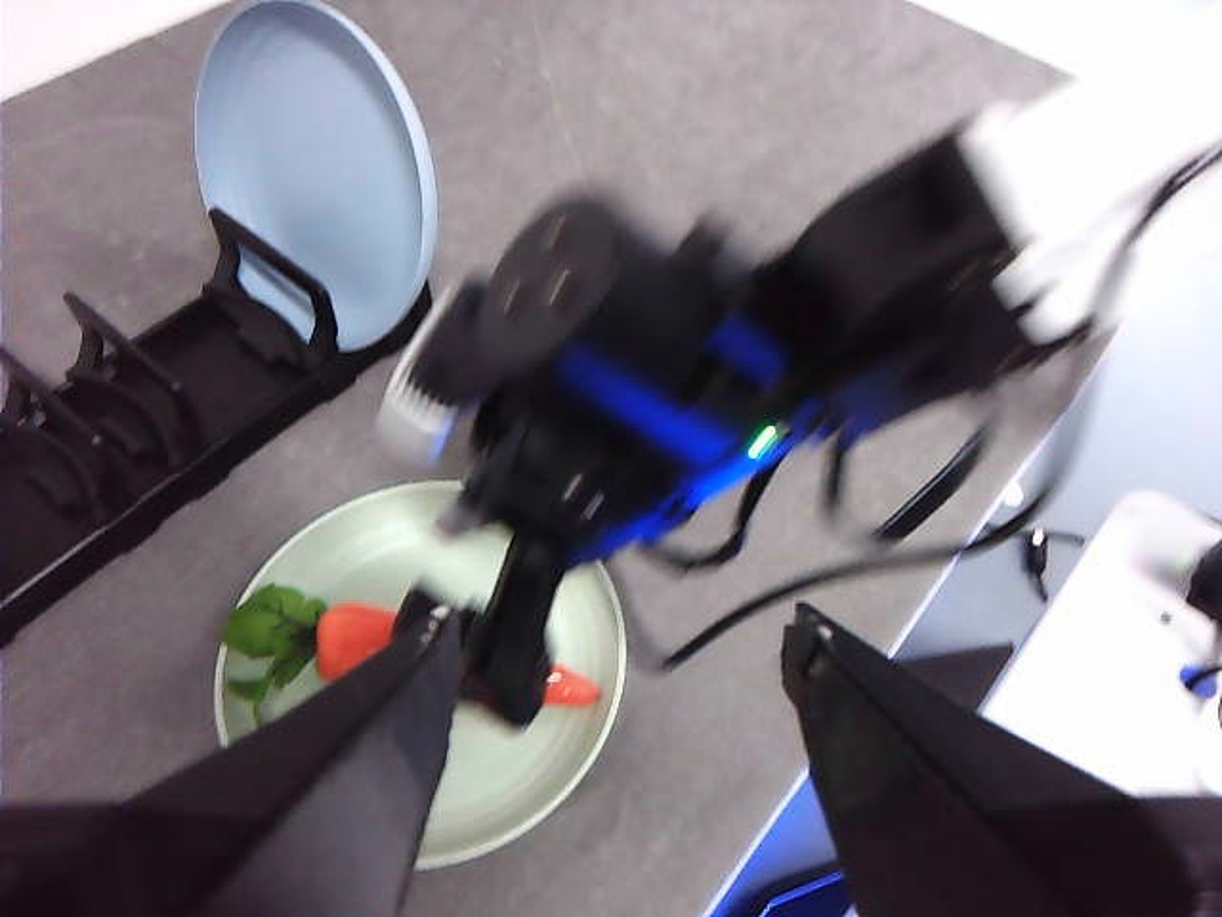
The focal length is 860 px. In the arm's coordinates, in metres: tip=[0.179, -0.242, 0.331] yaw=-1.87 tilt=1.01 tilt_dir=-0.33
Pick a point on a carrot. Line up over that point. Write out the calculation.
Carrot: pixel (356, 637)
Going straight down, the gripper lands: below the picture
Offset right in the picture ≈ -0.122 m
Offset up in the picture ≈ 0.133 m
Picture right, in the arm's axes = (cos(yaw), sin(yaw)) = (cos(-1.87), sin(-1.87)) = (-0.295, -0.956)
Picture up, in the arm's axes = (-sin(yaw), cos(yaw)) = (0.956, -0.295)
Move = offset right × picture right + offset up × picture up = -0.122 × (-0.295, -0.956) + 0.133 × (0.956, -0.295) = (0.163, 0.077) m
New position = tip + move = (0.179, -0.242) + (0.163, 0.077) = (0.342, -0.165) m
Length of the move = √(0.163² + 0.077²) = 0.180 m
Lined up already (within 0.02 m)? 0.180 ≥ 0.02, so no
